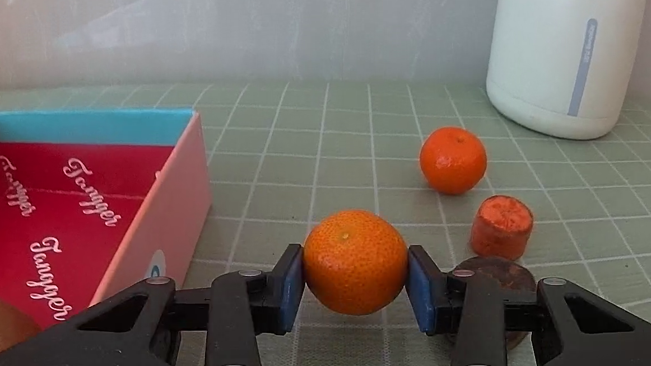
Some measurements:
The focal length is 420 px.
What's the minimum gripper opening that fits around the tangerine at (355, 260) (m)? 0.032 metres.
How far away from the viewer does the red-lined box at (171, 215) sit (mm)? 164 millimetres.
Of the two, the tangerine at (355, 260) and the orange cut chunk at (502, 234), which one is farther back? The orange cut chunk.
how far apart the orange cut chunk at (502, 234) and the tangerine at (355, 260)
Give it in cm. 9.9 centimetres.
